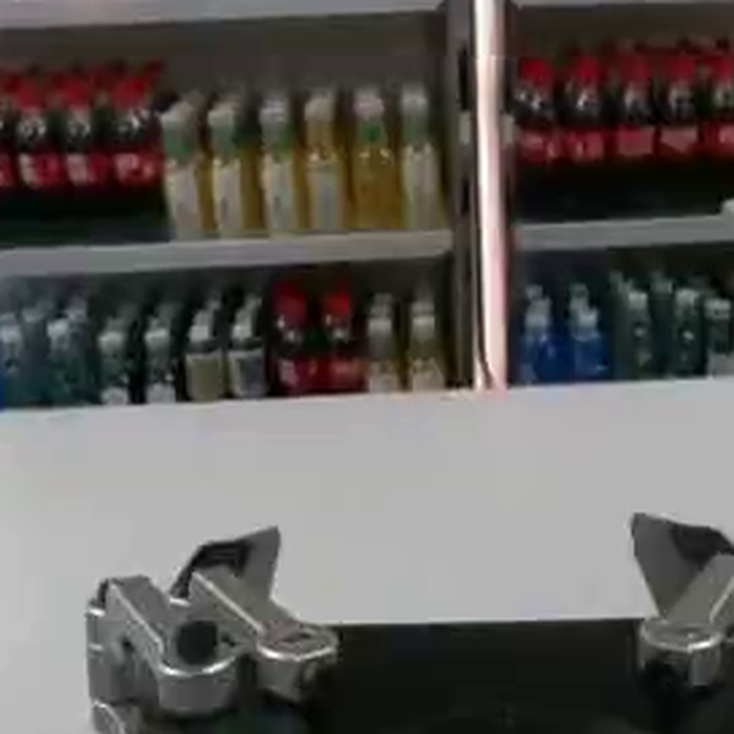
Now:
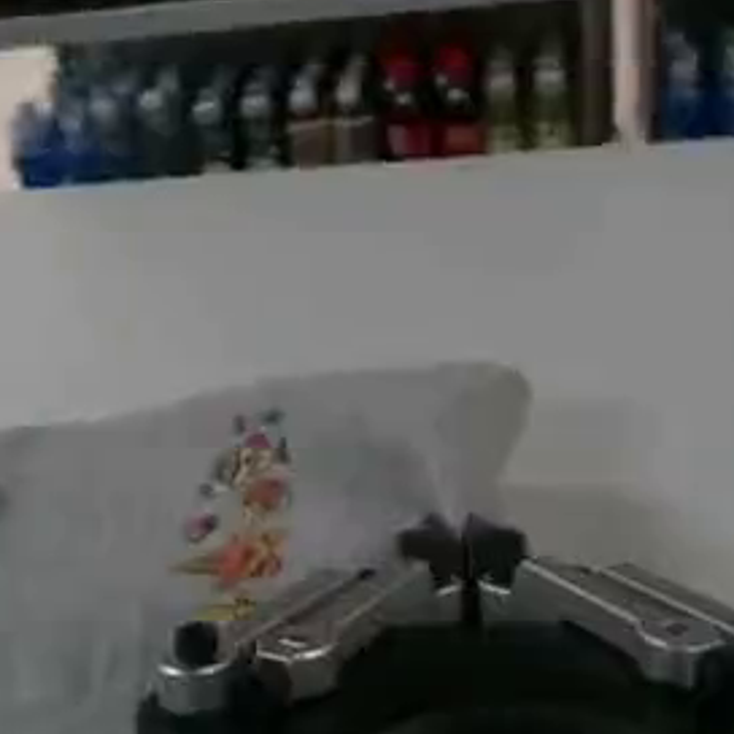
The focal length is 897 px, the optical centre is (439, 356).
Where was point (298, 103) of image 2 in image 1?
[196, 337]
